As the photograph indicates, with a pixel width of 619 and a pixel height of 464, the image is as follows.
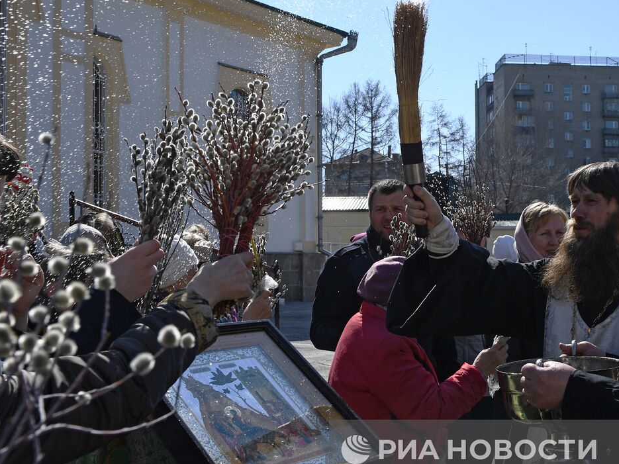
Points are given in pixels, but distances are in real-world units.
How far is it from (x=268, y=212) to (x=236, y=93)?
46.7 ft

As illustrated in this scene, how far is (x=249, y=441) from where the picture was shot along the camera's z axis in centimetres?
208

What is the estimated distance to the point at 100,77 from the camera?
12.9 m

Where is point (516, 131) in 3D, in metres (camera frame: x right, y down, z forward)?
(16.02, -7.81, 55.18)

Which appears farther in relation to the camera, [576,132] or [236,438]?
[576,132]

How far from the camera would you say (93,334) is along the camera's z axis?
203cm

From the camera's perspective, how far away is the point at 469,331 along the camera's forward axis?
2855 millimetres

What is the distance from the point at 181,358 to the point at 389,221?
3.03 metres

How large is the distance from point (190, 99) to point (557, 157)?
217 ft

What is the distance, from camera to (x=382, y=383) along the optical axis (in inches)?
110

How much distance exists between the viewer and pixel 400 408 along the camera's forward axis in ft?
9.07

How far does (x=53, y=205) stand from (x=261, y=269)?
264 inches

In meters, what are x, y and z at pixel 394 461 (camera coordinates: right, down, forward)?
(0.31, 0.84, 2.64)

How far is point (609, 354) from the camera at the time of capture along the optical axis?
254 cm

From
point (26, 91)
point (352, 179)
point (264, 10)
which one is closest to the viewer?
point (26, 91)

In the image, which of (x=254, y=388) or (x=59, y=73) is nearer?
(x=254, y=388)

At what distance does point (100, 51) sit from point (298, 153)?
11.5m

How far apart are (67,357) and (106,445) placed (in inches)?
38.6

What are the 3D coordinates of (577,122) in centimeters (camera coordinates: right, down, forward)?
(2852, -1163, 7541)

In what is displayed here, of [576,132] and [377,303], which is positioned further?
[576,132]

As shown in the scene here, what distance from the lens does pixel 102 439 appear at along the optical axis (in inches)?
55.4

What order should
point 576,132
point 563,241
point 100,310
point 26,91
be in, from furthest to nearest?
point 576,132, point 26,91, point 563,241, point 100,310

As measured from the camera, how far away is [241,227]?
218 cm
